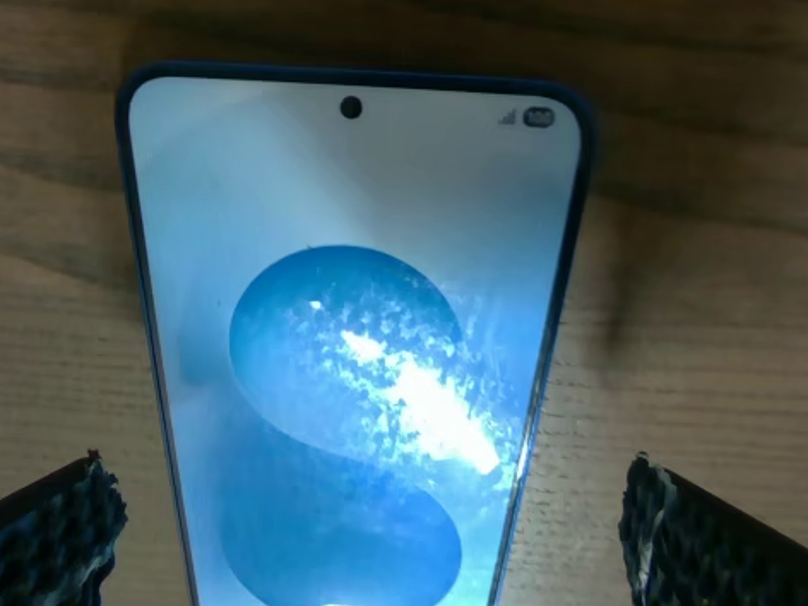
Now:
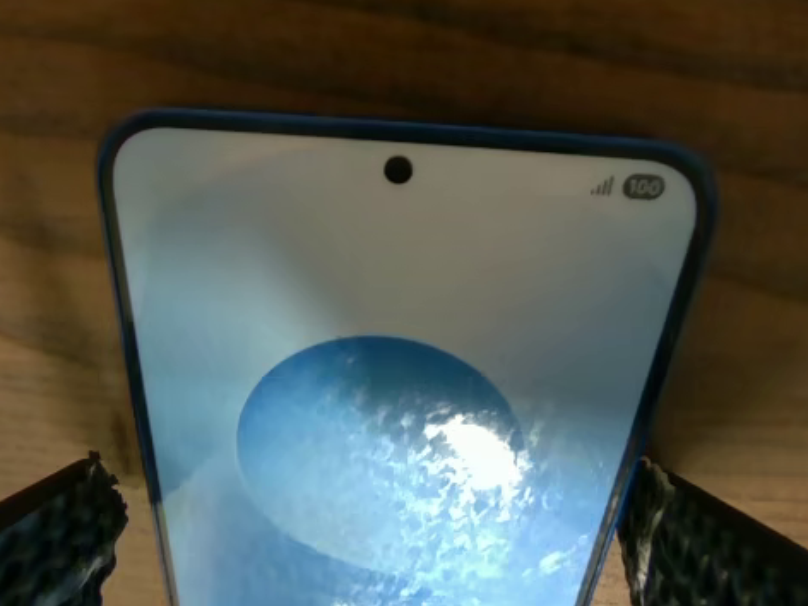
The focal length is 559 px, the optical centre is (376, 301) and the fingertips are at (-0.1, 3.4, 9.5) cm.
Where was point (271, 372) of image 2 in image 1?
[256, 279]
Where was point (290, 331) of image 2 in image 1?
[270, 243]
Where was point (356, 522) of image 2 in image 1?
[328, 412]
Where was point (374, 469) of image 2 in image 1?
[341, 363]
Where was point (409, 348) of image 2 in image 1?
[366, 255]
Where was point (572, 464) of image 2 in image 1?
[501, 352]
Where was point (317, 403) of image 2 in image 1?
[293, 305]
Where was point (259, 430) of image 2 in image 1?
[247, 332]
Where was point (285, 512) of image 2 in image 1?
[269, 404]
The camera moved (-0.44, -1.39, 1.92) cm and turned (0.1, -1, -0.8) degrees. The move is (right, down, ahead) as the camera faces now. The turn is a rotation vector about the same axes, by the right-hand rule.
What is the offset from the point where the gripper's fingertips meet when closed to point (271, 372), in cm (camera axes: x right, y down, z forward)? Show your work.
In image 1: (256, 279)
Lens distortion: small
Corrected for the turn = (256, 279) rotated by (-0.1, 1, 0.8) degrees = (266, 278)
Disparity in y = 278 - 372 = -94 px
Pixels from centre = 278 - 301 = -23 px
Depth = (focal length × move down - pixels from centre × move ahead) / disparity = (559 × (-1.39) - (-23) × 1.92) / (-94) = (-777.01 - (-44.16)) / (-94) = -732.85 / (-94) = 7.8 cm
Right of the camera = (x - centre x) × depth / focal length = (271 - 376) × 7.8 / 559 = -1.5 cm
Down from the camera = (y - centre y) × depth / focal length = (372 - 301) × 7.8 / 559 = 1.0 cm
Offset = (right, down, depth) - fingertips = (-1.5, 1.0, 7.8) - (-0.1, 3.4, 9.5) = (-1.4, -2.4, -1.7) cm
Between the fingers? no
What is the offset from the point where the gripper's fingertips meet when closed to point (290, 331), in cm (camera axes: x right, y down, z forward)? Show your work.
In image 1: (270, 243)
Lens distortion: small
Corrected for the turn = (270, 243) rotated by (-0.1, 1, 0.8) degrees = (281, 243)
Disparity in y = 243 - 331 = -88 px
Pixels from centre = 243 - 301 = -58 px
Depth = (focal length × move down - pixels from centre × move ahead) / disparity = (559 × (-1.39) - (-58) × 1.92) / (-88) = (-777.01 - (-111.36)) / (-88) = -665.65 / (-88) = 7.6 cm
Right of the camera = (x - centre x) × depth / focal length = (290 - 376) × 7.6 / 559 = -1.2 cm
Down from the camera = (y - centre y) × depth / focal length = (331 - 301) × 7.6 / 559 = 0.4 cm
Offset = (right, down, depth) - fingertips = (-1.2, 0.4, 7.6) - (-0.1, 3.4, 9.5) = (-1.1, -3.0, -1.9) cm
Between the fingers? no
